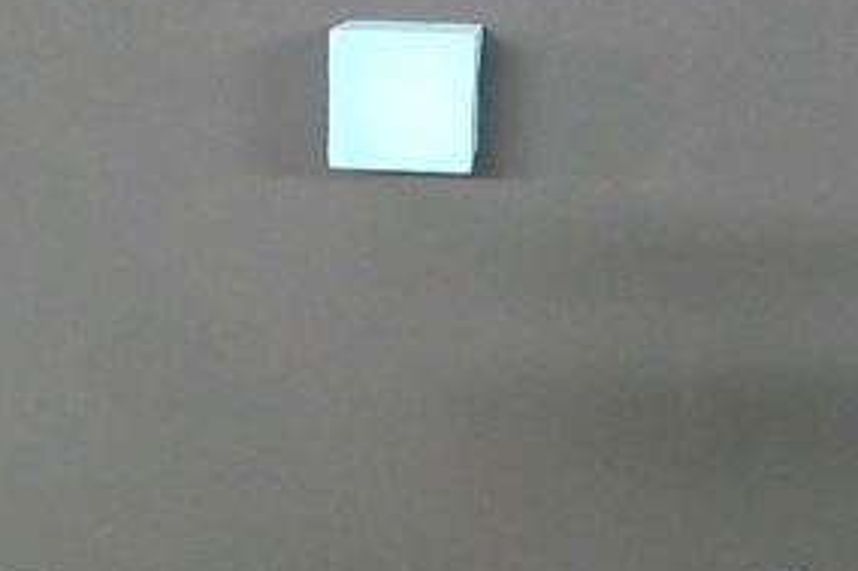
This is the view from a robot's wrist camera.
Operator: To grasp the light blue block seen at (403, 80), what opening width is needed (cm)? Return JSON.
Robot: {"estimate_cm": 6.0}
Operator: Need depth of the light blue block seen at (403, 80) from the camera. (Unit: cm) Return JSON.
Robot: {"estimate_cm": 48.1}
